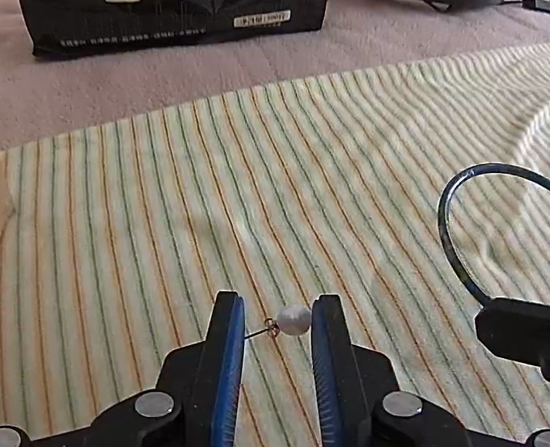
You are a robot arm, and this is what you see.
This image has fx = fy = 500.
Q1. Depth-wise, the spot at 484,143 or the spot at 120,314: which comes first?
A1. Looks like the spot at 120,314.

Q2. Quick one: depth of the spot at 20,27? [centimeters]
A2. The camera is 36.6 centimeters from the spot at 20,27.

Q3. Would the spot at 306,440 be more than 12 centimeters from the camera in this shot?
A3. yes

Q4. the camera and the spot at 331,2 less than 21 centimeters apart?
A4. no

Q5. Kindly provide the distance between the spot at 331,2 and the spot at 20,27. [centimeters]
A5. Around 28.2 centimeters.

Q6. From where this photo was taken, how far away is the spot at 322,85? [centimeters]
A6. Somewhere near 32.1 centimeters.

